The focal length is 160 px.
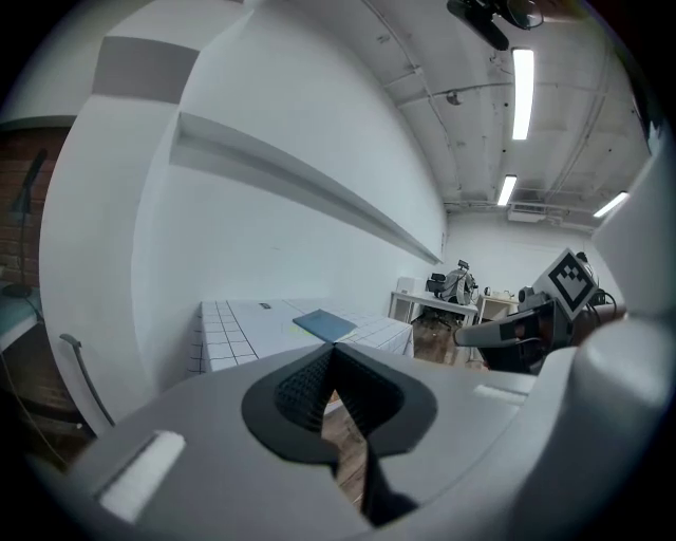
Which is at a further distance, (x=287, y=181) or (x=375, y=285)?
(x=375, y=285)

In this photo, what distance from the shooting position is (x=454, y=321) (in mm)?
2909

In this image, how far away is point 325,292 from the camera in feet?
3.418

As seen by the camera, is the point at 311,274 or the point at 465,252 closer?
the point at 311,274

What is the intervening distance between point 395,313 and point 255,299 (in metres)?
1.778

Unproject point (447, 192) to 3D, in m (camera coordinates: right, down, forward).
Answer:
(2.663, -1.804, 3.172)

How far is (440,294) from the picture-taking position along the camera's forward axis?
165.6cm

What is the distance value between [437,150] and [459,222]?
266.1cm

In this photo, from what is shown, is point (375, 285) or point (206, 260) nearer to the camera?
point (206, 260)

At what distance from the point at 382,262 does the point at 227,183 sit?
1413 mm

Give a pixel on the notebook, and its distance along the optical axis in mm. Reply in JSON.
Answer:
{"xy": [324, 324], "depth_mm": 585}

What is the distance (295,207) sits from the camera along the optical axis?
807 mm

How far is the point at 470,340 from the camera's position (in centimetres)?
15.1

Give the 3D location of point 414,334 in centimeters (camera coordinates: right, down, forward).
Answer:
(125.1, 107.4, 229.7)

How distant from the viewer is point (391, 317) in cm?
189.1

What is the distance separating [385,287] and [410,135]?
6.764 ft

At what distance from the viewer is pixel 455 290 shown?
4.853 ft

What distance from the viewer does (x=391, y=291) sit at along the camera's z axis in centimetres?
181.3
